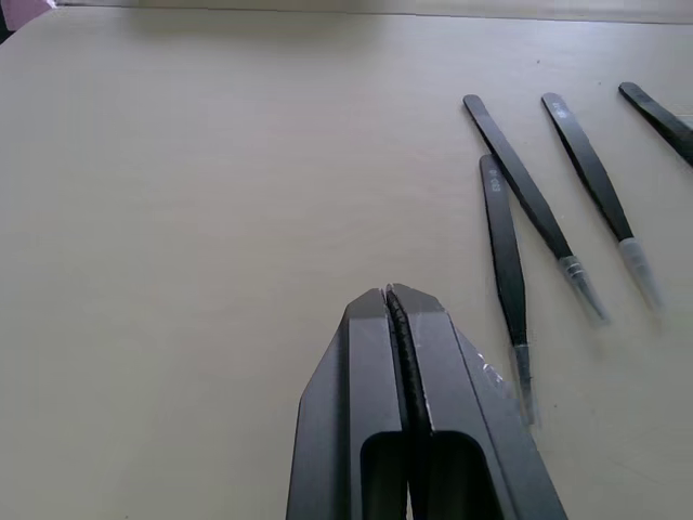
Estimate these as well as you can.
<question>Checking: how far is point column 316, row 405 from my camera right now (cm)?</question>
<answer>Approx. 6.5 cm.</answer>
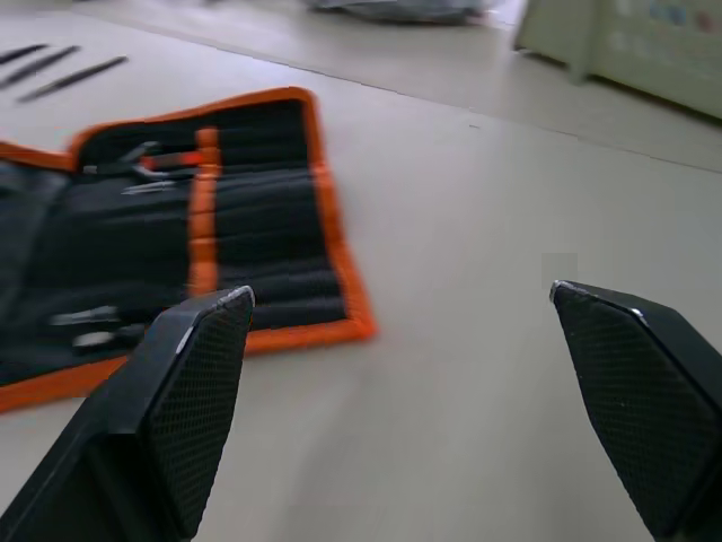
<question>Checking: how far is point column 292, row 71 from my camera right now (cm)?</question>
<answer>Approx. 33.4 cm.</answer>
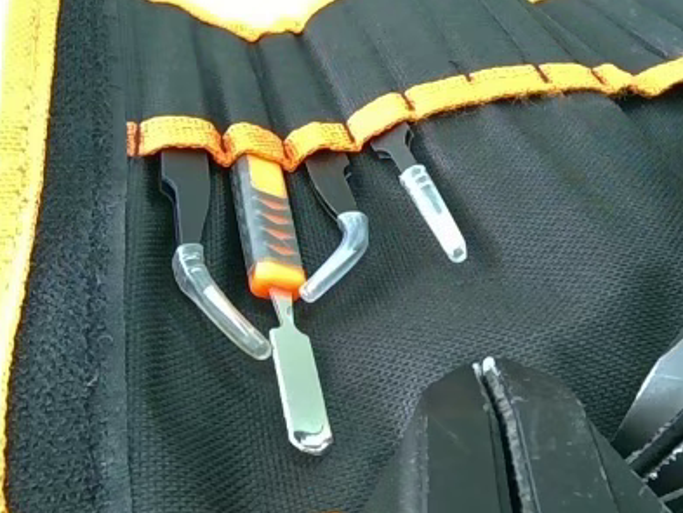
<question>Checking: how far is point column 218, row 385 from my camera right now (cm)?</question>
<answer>Approx. 10.8 cm.</answer>
